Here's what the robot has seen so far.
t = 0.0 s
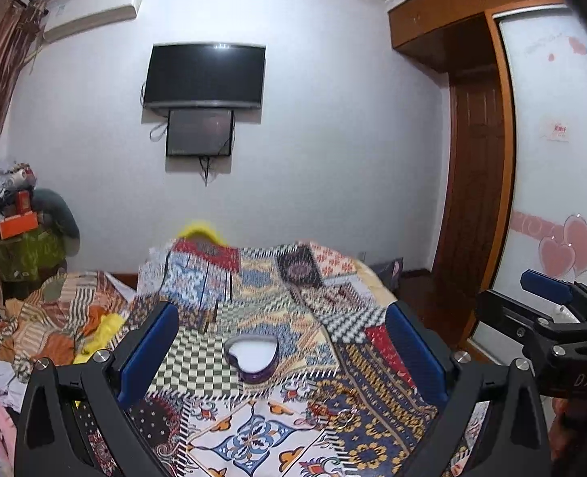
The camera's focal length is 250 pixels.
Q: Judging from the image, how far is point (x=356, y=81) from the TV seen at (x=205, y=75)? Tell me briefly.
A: Best guess: 41.6 inches.
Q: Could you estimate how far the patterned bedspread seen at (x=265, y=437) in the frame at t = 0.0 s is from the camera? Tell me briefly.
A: Around 8.9 inches.
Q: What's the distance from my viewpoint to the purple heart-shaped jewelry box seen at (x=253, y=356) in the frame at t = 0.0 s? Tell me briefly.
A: Depth: 15.5 inches.
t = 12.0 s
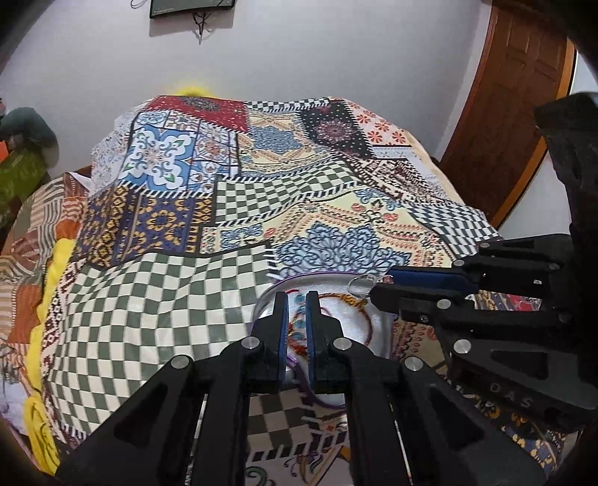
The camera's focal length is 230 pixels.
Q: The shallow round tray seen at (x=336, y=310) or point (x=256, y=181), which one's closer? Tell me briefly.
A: Closer: the shallow round tray seen at (x=336, y=310)
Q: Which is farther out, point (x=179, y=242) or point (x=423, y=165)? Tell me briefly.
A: Point (x=423, y=165) is further.
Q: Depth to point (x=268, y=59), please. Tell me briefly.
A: It's about 35.3 inches away.
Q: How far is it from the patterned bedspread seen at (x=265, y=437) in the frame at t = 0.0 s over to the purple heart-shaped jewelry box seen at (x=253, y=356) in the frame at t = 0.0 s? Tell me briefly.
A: That's roughly 6.9 inches.
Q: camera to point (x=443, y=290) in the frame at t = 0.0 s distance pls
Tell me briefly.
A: Around 77.1 inches.
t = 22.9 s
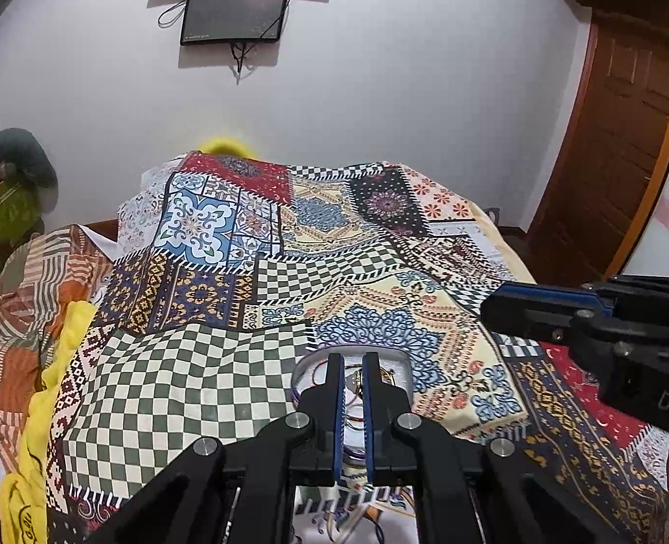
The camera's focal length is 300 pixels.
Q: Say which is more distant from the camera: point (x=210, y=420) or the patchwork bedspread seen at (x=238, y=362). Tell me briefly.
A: The patchwork bedspread seen at (x=238, y=362) sits farther back.
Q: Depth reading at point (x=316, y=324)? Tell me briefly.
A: About 12.1 inches from the camera.
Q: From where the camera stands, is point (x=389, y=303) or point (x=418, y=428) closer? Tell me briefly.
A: Point (x=418, y=428).
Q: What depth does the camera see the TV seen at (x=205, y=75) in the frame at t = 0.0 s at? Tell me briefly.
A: Close to 45.9 inches.
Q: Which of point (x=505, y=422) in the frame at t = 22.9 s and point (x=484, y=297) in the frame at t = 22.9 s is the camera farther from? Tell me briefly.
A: Point (x=484, y=297) in the frame at t = 22.9 s, by depth.
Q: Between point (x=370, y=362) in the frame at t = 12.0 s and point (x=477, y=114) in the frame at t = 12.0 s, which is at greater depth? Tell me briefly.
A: Point (x=477, y=114) in the frame at t = 12.0 s lies farther out.
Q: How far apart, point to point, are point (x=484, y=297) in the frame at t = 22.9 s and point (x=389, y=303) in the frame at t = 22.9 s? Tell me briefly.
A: approx 5.3 inches
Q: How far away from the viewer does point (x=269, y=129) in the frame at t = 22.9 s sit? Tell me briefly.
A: Estimated at 46.4 inches.
